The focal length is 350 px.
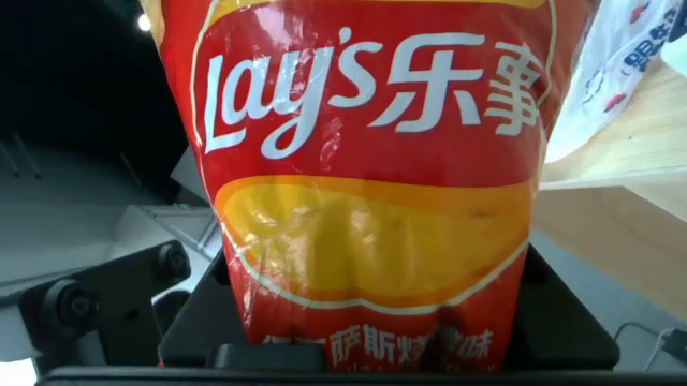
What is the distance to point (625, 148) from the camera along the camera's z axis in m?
0.410

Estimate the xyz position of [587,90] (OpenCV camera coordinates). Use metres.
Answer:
(0.338, -0.144, 0.479)

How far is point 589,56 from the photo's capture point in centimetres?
47.2

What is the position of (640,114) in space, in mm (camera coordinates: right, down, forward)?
(359, -98, 419)

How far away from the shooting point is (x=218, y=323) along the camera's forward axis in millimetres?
74

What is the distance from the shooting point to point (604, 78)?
46.4 centimetres

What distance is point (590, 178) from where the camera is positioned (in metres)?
0.453

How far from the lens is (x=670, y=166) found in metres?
0.326

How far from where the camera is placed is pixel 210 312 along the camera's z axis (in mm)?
77

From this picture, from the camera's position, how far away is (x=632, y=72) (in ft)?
1.460

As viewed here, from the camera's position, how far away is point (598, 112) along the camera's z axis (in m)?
0.479
